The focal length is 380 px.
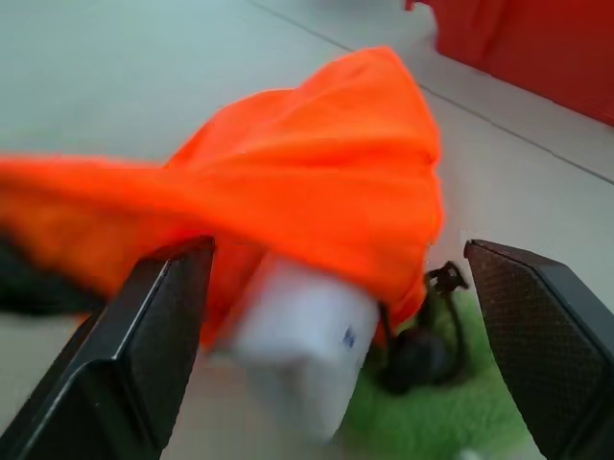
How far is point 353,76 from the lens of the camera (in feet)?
0.490

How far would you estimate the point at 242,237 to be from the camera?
0.090 meters

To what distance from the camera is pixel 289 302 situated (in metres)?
0.092

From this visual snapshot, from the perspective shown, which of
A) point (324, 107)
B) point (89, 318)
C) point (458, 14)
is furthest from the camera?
point (458, 14)

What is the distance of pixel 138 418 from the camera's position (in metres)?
0.061

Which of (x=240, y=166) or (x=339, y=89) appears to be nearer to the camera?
(x=240, y=166)

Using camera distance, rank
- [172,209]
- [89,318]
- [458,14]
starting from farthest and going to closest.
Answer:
[458,14] > [172,209] > [89,318]

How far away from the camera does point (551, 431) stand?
0.065m

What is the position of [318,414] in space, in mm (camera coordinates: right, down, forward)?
(4, 48, 97)

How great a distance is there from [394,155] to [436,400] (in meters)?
0.079

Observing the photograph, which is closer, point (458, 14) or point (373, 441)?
point (373, 441)

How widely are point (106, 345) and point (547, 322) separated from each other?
7.4 centimetres

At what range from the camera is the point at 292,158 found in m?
0.109

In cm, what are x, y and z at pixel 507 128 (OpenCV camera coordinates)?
(12.1, -5.9, 22.3)

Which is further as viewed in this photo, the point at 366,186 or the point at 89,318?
the point at 366,186

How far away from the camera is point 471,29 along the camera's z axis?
0.248m

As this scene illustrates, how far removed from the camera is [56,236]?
3.28 inches

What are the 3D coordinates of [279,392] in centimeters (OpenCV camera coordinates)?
(-0.6, 4.2, 9.7)

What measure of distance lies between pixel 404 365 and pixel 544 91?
22.0cm

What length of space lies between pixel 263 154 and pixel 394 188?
0.133 ft

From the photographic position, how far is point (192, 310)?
0.083 metres

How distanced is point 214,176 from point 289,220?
0.84 inches

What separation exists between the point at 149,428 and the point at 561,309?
7.2 cm
